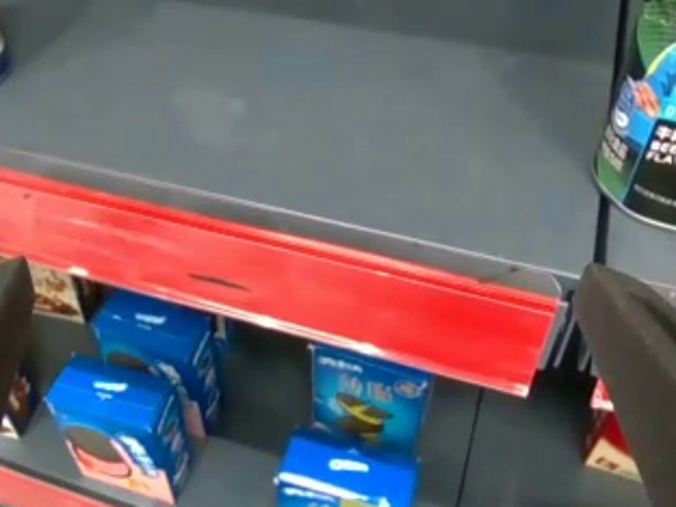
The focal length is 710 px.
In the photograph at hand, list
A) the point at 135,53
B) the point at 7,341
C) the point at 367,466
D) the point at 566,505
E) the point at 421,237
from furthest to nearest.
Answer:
the point at 566,505 → the point at 367,466 → the point at 135,53 → the point at 421,237 → the point at 7,341

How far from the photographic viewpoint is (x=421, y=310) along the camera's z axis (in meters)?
0.273

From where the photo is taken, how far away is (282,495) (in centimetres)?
49.8

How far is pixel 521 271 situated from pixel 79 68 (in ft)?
0.762

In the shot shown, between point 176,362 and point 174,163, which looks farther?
point 176,362

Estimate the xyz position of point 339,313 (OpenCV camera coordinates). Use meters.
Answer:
(0.000, 0.024, 0.283)

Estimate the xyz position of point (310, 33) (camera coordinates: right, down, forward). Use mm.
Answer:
(-15, -110, 364)

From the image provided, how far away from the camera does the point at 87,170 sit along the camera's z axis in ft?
0.964

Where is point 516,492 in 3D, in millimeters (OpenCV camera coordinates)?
(151, 205, 608)

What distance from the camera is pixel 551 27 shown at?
1.201ft

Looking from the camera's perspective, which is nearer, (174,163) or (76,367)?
(174,163)

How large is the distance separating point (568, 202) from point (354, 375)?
31.5cm

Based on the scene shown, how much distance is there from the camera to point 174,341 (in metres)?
0.549

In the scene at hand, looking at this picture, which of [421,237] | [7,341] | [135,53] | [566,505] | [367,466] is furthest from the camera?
[566,505]

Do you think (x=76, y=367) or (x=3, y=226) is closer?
(x=3, y=226)

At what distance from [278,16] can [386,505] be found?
0.318m

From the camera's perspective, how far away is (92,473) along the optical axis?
0.568 meters

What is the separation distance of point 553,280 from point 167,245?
5.89 inches

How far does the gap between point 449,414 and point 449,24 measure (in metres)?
0.393

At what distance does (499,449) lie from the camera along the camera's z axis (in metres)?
0.635

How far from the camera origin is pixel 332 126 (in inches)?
12.34

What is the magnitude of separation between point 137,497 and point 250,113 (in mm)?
391

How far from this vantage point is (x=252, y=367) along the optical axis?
0.667 metres
